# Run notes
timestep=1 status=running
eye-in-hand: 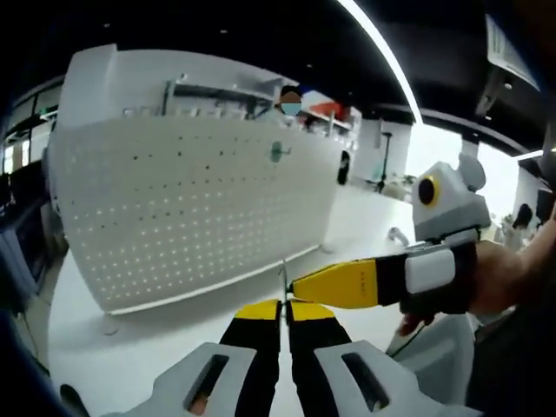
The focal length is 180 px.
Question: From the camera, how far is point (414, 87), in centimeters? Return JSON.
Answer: {"result_cm": 233}

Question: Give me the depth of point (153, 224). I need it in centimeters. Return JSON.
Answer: {"result_cm": 27}

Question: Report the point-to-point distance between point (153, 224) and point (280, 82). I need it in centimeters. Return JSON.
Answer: {"result_cm": 302}

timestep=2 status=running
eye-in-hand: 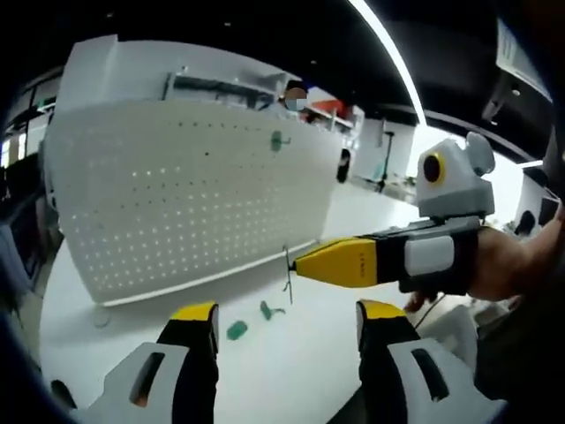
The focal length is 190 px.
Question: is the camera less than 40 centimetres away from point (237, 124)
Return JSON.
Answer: {"result": true}

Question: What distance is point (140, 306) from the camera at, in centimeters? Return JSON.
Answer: {"result_cm": 27}

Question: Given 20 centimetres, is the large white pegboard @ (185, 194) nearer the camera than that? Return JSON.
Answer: {"result": false}

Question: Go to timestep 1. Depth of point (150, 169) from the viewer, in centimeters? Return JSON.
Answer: {"result_cm": 24}

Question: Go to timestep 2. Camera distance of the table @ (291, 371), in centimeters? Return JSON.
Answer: {"result_cm": 23}

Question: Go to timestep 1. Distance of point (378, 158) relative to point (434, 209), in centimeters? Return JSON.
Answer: {"result_cm": 520}

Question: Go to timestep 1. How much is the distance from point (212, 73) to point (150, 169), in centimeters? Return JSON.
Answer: {"result_cm": 290}

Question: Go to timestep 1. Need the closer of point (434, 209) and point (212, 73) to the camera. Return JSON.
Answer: {"result": "point (434, 209)"}

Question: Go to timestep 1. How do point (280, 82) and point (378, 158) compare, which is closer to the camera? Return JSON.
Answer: {"result": "point (280, 82)"}

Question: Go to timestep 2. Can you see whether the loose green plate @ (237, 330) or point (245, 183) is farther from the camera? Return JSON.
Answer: {"result": "point (245, 183)"}

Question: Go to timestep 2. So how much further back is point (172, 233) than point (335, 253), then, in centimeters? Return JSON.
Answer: {"result_cm": 20}

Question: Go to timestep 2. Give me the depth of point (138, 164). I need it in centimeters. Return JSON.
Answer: {"result_cm": 22}

